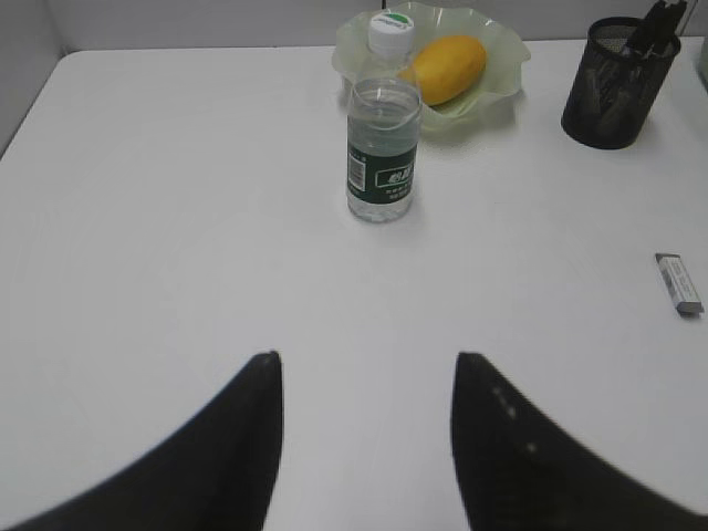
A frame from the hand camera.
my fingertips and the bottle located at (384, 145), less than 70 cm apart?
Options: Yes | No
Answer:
Yes
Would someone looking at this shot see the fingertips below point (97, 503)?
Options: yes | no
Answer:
no
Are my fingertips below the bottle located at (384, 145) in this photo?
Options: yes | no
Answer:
yes
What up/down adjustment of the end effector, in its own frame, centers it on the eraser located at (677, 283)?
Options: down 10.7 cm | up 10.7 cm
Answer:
down 10.7 cm
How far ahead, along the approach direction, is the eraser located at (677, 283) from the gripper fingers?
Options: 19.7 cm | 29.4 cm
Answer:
29.4 cm
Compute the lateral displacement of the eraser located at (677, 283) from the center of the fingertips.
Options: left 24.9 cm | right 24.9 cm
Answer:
right 24.9 cm
